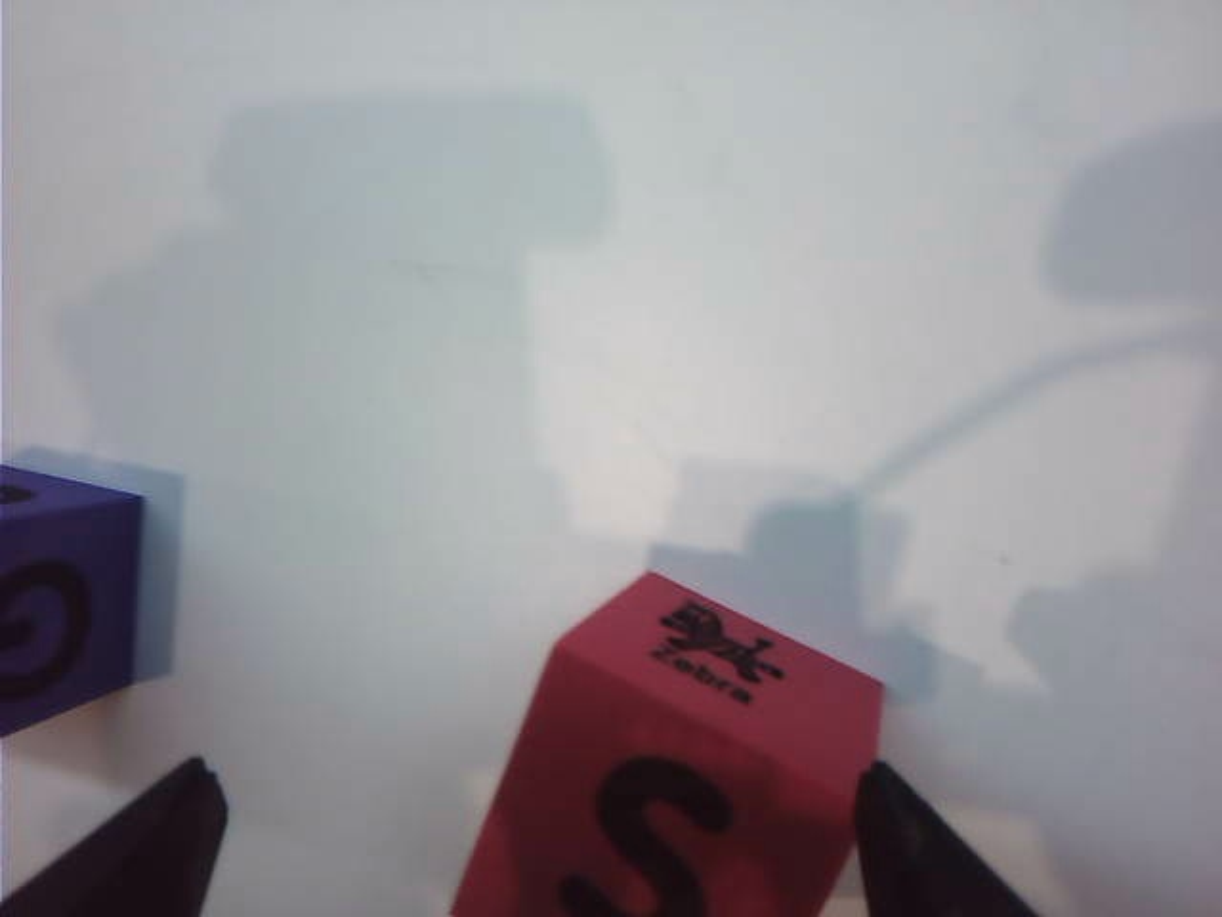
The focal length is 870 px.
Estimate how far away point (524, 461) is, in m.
0.185
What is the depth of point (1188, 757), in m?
0.153
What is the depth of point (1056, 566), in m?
0.156
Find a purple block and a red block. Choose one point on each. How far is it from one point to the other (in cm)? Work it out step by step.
Purple block: at (69, 533), depth ≈ 19.7 cm
Red block: at (694, 749), depth ≈ 12.4 cm
Offset in the image plane ≈ 13.7 cm
Depth offset = 19.7 - 12.4 = 7.3 cm
Straight-line distance = √(offset in the image plane² + depth offset²) = √(13.7² + 7.3²) = 15.5 cm
